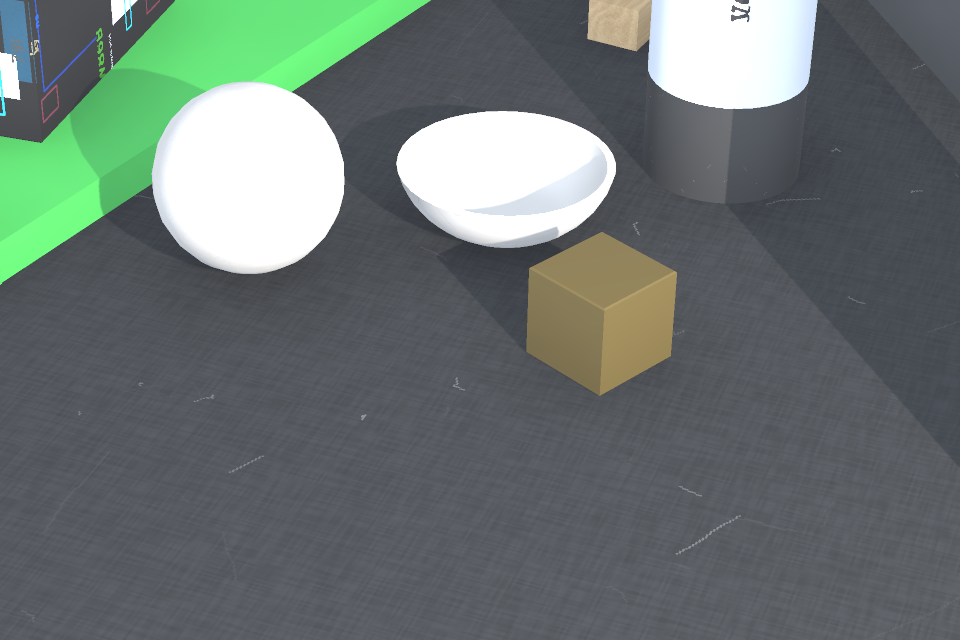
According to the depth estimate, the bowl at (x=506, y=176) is 86.3 cm from the camera.
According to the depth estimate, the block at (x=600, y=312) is 73.8 cm from the camera.
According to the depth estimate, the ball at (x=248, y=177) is 77.1 cm from the camera.
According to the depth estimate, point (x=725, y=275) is 81.9 cm from the camera.
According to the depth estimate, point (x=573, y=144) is 85.7 cm from the camera.
